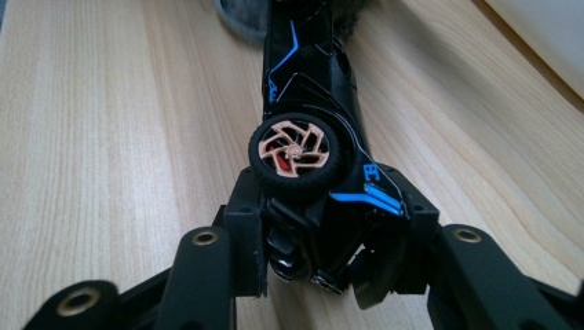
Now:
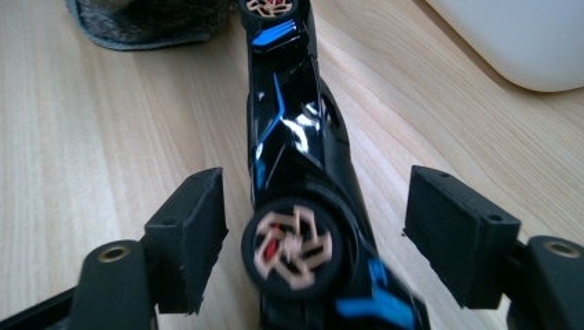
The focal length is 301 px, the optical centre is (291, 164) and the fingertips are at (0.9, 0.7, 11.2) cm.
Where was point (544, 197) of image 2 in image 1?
out of view
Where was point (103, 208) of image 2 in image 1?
[164, 201]
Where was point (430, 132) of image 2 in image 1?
[501, 155]
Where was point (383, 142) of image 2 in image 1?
[451, 161]
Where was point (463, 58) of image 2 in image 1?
[538, 78]
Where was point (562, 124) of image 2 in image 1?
out of view
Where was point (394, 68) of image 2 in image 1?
[463, 83]
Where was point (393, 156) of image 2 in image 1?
[461, 177]
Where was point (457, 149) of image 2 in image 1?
[532, 175]
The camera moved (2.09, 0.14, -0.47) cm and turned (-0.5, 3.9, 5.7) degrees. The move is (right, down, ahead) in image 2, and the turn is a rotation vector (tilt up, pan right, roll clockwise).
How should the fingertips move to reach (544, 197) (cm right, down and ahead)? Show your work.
Match in image 1: out of view, so can't triangulate
Depth by eye ≈ 15.2 cm
Right of the camera ≈ 13.0 cm
Down from the camera ≈ 1.7 cm
From the fingertips = (right, down, depth) - fingertips = (13.0, 1.7, 15.2) - (0.9, 0.7, 11.2) = (12.1, 1.0, 4.0) cm
Between the fingers? no
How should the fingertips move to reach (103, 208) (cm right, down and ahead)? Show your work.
Match in image 1: (164, 201)
Lens distortion: small
Corrected for the turn = (164, 201) rotated by (0.5, -3.9, -5.7) degrees = (144, 213)
Parallax in x = 144 - 103 = 41 px
Pixels from centre = 144 - 291 = -147 px
Depth = (focal length × move right - pixels from centre × move ahead) / parallax = (301 × 2.09 - (-147) × (-0.47)) / 41 = (629.09 - 69.09) / 41 = 560 / 41 = 13.7 cm
Right of the camera = (x - centre x) × depth / focal length = (103 - 291) × 13.7 / 301 = -8.6 cm
Down from the camera = (y - centre y) × depth / focal length = (208 - 164) × 13.7 / 301 = 2.0 cm
From the fingertips = (right, down, depth) - fingertips = (-8.6, 2.0, 13.7) - (0.9, 0.7, 11.2) = (-9.5, 1.3, 2.5) cm
Between the fingers? no
